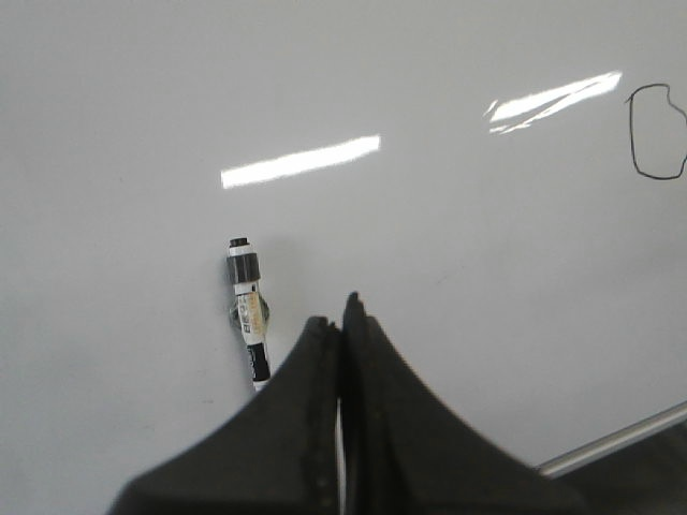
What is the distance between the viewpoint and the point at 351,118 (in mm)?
447

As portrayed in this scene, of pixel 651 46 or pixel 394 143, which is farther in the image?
pixel 651 46

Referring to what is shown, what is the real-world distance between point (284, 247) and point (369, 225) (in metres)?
0.076

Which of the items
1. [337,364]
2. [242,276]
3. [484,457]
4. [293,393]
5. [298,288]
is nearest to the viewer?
[484,457]

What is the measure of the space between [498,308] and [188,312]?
0.273 metres

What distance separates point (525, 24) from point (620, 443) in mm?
413

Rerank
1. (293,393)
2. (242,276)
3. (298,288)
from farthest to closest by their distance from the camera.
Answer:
(298,288), (242,276), (293,393)

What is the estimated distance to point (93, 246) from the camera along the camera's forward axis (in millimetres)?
395

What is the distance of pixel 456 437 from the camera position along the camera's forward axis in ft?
0.239

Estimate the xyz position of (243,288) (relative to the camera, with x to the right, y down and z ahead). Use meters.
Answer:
(-0.077, 0.041, 0.399)

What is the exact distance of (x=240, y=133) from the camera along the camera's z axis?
1.388ft

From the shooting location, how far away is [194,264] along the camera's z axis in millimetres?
415

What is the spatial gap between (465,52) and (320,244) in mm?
216

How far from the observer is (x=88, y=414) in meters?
0.396

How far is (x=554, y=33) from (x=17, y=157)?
463 millimetres

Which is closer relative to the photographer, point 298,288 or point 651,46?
point 298,288

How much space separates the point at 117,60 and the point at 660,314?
0.541m

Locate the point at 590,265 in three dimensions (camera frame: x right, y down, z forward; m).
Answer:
(0.235, 0.030, 0.506)

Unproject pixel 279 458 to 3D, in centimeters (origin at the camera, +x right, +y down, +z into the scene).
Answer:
(-0.8, 2.7, 6.4)

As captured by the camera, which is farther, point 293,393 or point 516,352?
point 516,352

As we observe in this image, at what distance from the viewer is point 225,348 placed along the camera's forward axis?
1.385 ft

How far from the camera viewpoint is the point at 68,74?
1.277 ft

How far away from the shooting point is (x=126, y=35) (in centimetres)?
39.9
